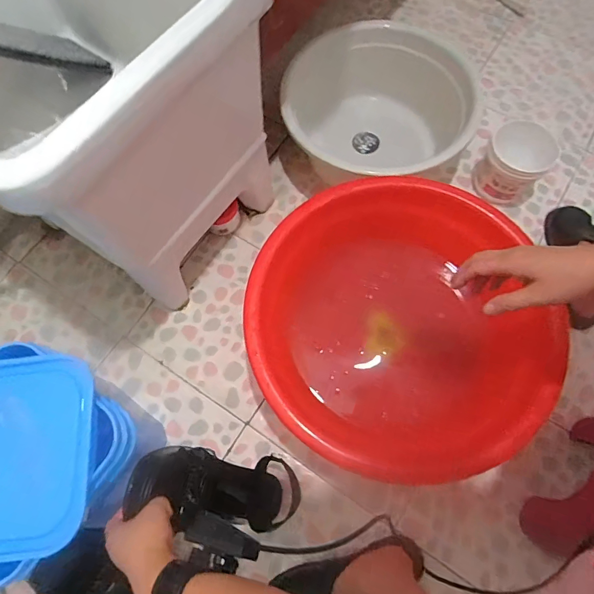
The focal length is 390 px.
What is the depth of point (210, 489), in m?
0.52
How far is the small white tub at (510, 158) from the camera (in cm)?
80.7
